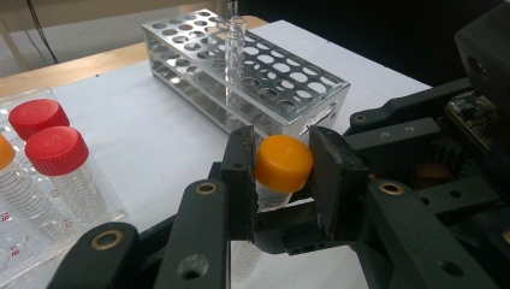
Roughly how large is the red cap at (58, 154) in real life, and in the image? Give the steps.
True span ≈ 2.1 cm
Endpoints: (46, 129), (67, 172)
Span in pixels = √((67 − 46)² + (172 − 129)²) = 48 px
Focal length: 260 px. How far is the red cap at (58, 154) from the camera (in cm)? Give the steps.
Distance = focal length × true span / span in pixels = 260 × 2.1 / 48 = 11.4 cm
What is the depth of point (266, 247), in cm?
10.6
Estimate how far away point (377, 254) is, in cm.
6.7
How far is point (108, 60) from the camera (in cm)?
42.9
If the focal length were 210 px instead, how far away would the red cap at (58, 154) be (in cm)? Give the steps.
Distance = focal length × true span / span in pixels = 210 × 2.1 / 48 = 9.2 cm
